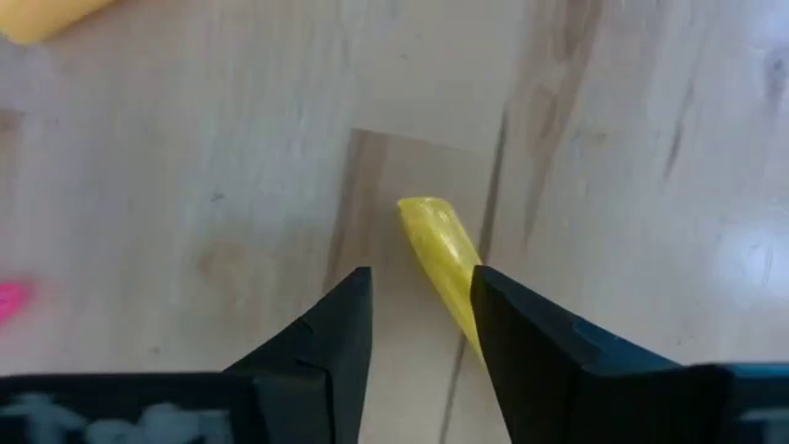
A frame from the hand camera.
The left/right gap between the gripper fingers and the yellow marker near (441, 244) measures 4 millimeters to the right.
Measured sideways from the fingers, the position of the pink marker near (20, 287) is 116 millimeters to the left.
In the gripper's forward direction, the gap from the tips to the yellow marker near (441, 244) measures 10 millimeters.
